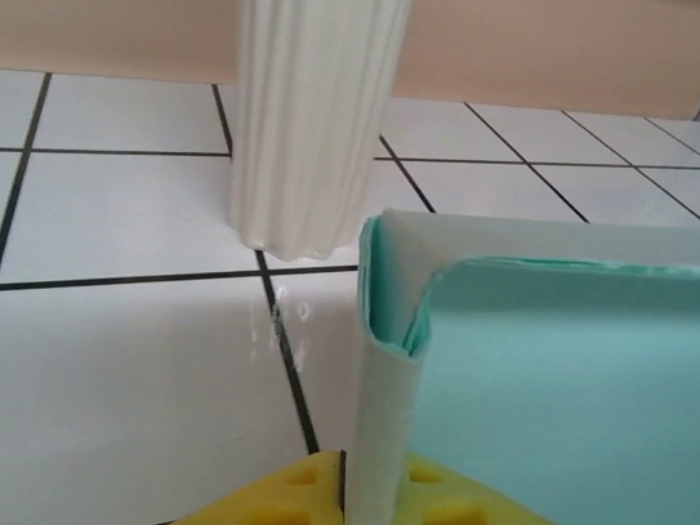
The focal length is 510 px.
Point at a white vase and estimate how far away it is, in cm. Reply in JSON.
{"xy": [319, 40], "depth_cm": 16.2}
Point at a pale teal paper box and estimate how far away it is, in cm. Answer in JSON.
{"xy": [579, 365], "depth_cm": 10.7}
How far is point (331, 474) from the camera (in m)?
0.081
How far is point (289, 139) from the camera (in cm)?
18.5
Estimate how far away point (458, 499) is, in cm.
7.2
